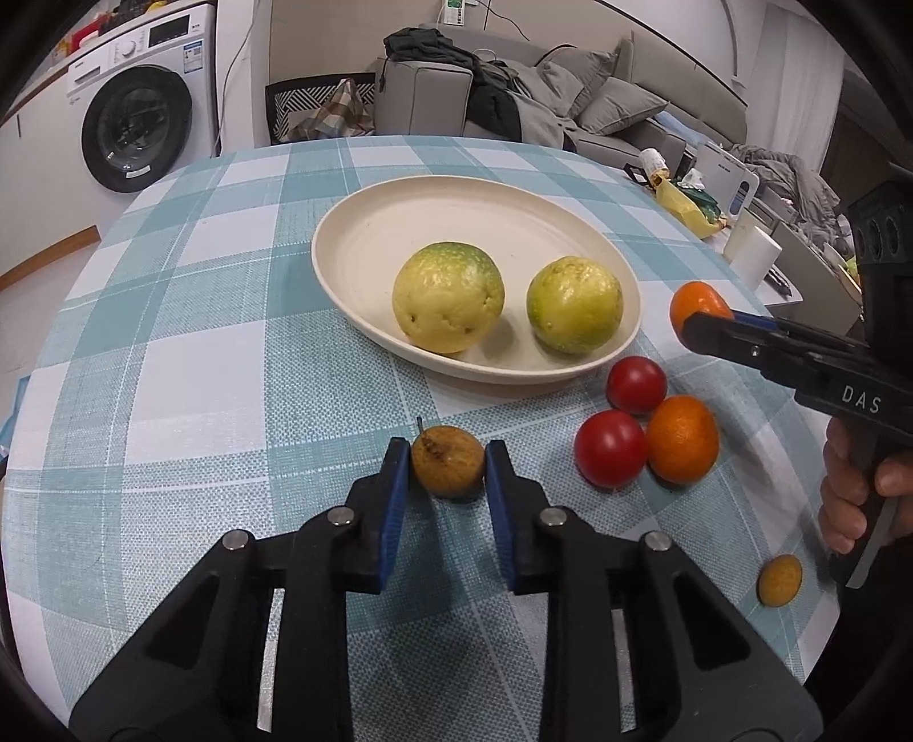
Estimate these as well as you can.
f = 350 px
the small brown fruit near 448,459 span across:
2.4 cm
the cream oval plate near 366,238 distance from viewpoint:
21.4 cm
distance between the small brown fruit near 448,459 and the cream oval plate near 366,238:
16.1 cm
